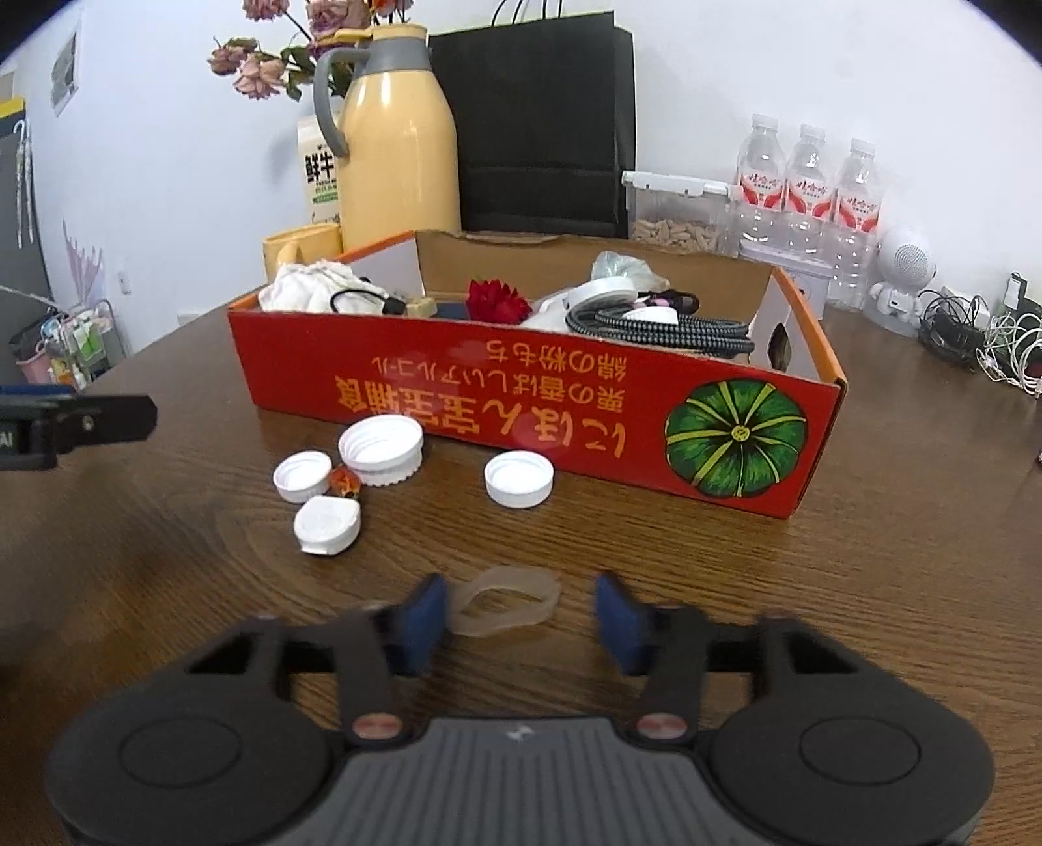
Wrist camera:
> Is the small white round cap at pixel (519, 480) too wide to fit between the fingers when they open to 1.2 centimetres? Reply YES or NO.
YES
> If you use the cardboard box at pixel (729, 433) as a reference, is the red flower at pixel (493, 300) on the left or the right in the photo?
Left
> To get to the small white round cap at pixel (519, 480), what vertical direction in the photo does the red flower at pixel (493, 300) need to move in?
Down
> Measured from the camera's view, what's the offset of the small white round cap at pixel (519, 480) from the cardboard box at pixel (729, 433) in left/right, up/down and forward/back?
Left 8.5 centimetres, down 2.0 centimetres, forward 2.7 centimetres
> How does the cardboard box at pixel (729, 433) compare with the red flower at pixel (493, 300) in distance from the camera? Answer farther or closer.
Closer
